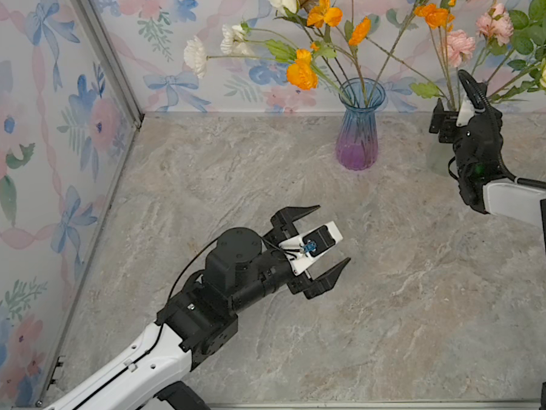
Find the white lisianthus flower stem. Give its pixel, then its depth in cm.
(238, 39), 81.1 cm
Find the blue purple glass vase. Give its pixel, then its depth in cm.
(357, 149), 108.3 cm
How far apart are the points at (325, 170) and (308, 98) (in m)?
0.232
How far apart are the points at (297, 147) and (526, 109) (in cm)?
65.4
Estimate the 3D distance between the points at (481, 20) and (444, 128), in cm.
22.2
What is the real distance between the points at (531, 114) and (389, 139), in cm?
41.4
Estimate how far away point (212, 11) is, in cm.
103.5
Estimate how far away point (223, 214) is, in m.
1.039
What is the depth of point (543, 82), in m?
0.709
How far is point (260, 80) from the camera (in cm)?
118.0
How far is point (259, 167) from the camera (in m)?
1.125
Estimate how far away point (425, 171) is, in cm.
112.2
